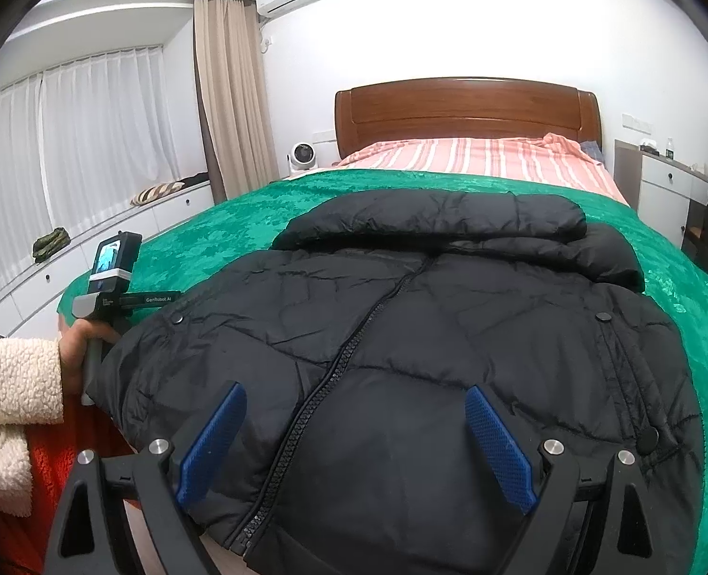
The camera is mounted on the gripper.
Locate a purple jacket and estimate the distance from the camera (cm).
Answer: This photo doesn't show any purple jacket.
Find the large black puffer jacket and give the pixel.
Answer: column 446, row 319
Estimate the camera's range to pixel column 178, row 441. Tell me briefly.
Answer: It's 6.9 cm away.
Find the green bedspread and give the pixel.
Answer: column 237, row 219
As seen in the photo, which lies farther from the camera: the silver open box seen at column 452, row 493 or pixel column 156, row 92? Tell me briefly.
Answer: This image doesn't seem to have a silver open box in it.
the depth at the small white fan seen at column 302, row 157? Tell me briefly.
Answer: 228.5 cm or so.
